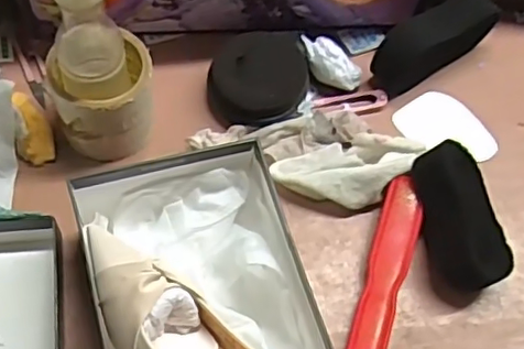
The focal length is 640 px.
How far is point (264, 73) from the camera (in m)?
0.590
